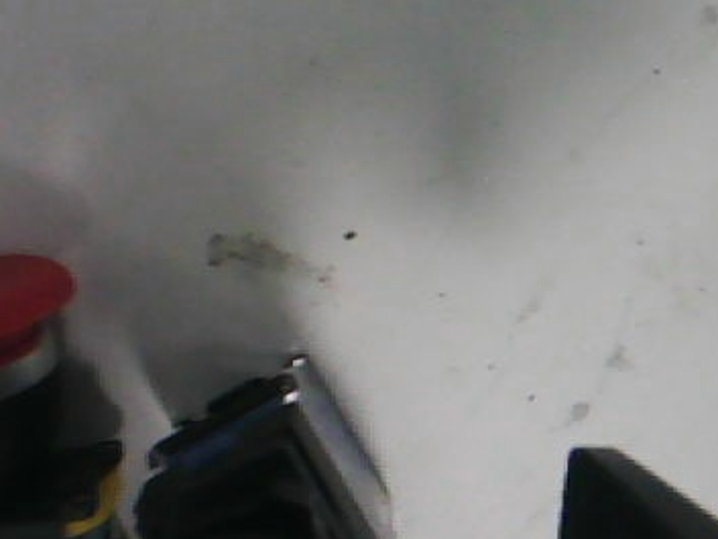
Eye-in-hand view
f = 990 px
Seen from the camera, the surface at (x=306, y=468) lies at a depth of 159 mm.
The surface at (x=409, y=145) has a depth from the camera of 174 mm.
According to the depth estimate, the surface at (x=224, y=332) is 184 mm from the camera.
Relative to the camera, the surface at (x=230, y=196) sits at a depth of 177 mm.
